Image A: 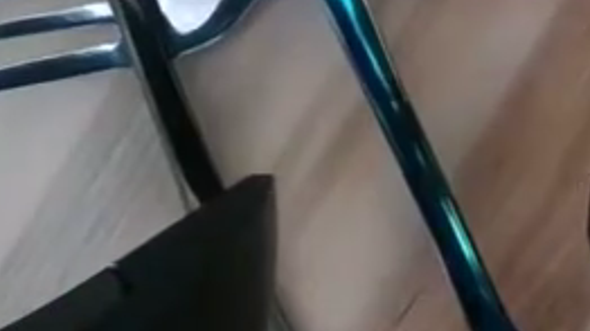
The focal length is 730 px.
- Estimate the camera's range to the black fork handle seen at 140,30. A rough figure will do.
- 120 mm
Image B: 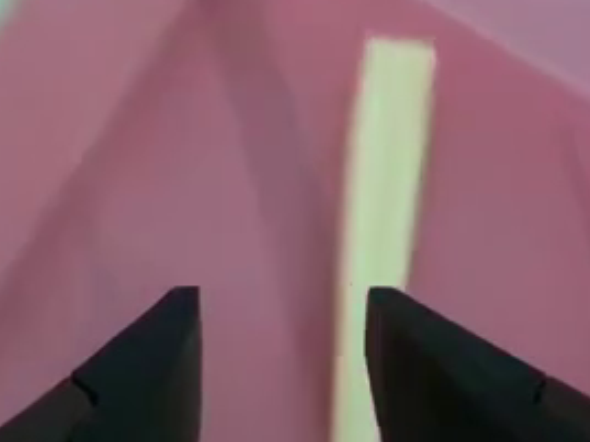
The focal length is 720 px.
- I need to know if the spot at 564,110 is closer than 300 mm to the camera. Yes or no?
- yes
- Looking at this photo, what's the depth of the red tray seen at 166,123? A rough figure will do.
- 189 mm
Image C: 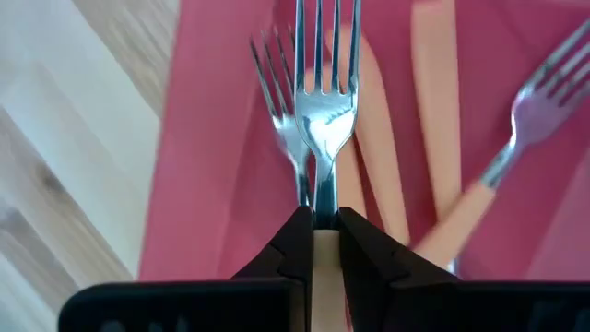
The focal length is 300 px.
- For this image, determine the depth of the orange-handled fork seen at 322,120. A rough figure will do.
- 104 mm
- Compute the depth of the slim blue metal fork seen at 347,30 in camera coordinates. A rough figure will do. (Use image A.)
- 113 mm
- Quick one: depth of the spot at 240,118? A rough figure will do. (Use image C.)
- 172 mm
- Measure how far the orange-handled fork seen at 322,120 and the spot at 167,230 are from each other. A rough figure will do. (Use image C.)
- 142 mm
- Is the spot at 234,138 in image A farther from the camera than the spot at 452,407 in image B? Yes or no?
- yes
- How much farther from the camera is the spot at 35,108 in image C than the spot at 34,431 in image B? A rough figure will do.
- 134 mm
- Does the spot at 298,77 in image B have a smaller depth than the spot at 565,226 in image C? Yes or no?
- no
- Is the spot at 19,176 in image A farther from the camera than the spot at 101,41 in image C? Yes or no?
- no
